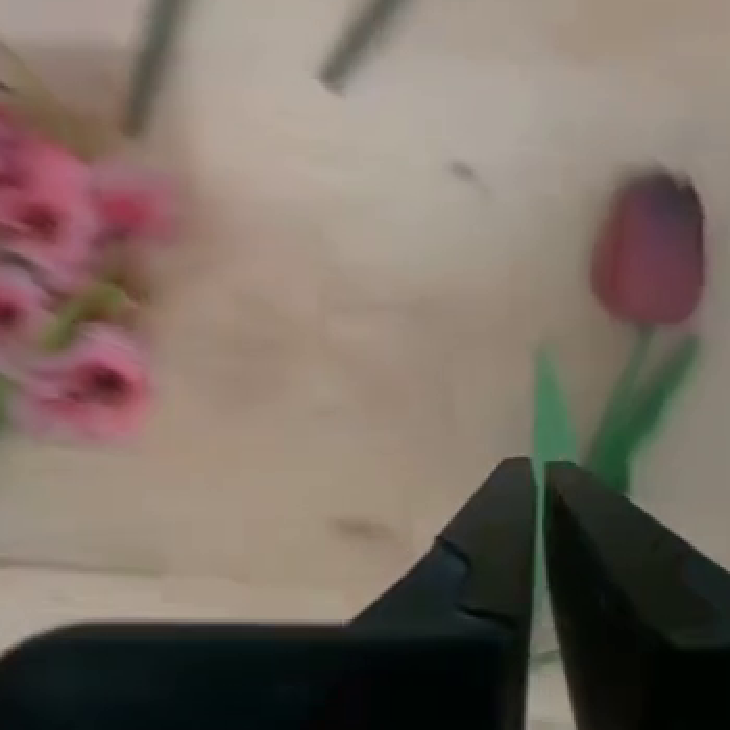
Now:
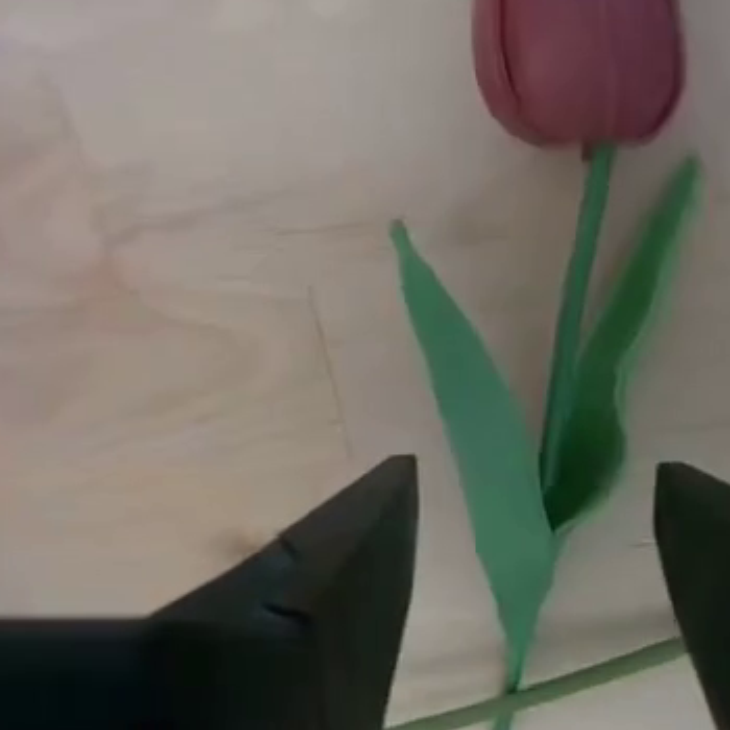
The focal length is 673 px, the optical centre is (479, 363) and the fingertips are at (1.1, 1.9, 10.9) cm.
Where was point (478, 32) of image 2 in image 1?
[597, 256]
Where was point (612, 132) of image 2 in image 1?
[658, 317]
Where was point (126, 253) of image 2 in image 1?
[336, 318]
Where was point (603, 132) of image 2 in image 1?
[653, 316]
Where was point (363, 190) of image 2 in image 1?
[496, 314]
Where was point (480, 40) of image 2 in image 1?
[598, 261]
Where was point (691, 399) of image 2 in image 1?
[674, 484]
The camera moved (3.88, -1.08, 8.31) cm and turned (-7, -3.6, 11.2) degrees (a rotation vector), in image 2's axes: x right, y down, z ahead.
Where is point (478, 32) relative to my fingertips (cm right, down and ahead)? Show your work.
Same point in image 1: (597, 256)
Lens distortion: small
Without the rotation = (597, 256) rotated by (7, 3.6, -11.2) degrees = (613, 142)
Disparity in x = 613 - 478 = 135 px
Pixels from centre = 613 - 479 = 134 px
Depth = (focal length · move right - pixels from centre · move ahead) / disparity = (673 · 3.88 - 134 · 8.31) / 135 = (2611.24 - 1113.54) / 135 = 1497.7 / 135 = 11.1 cm
Right of the camera = (x - centre x) · depth / focal length = (478 - 479) · 11.1 / 673 = 0.0 cm
Down from the camera = (y - centre y) · depth / focal length = (32 - 363) · 11.1 / 673 = -5.5 cm
Offset = (right, down, depth) - fingertips = (0.0, -5.5, 11.1) - (1.1, 1.9, 10.9) = (-1.1, -7.4, 0.2) cm
Between the fingers? no
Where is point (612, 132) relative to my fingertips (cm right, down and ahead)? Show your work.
Same point in image 1: (658, 317)
Lens distortion: small
Without the rotation = (658, 317) rotated by (7, 3.6, -11.2) degrees = (687, 192)
Disparity in x = 687 - 612 = 75 px
Pixels from centre = 687 - 479 = 208 px
Depth = (focal length · move right - pixels from centre · move ahead) / disparity = (673 · 3.88 - 208 · 8.31) / 75 = (2611.24 - 1728.48) / 75 = 882.76 / 75 = 11.8 cm
Right of the camera = (x - centre x) · depth / focal length = (612 - 479) · 11.8 / 673 = 2.3 cm
Down from the camera = (y - centre y) · depth / focal length = (132 - 363) · 11.8 / 673 = -4.1 cm
Offset = (right, down, depth) - fingertips = (2.3, -4.1, 11.8) - (1.1, 1.9, 10.9) = (1.2, -6.0, 0.9) cm
Between the fingers? no
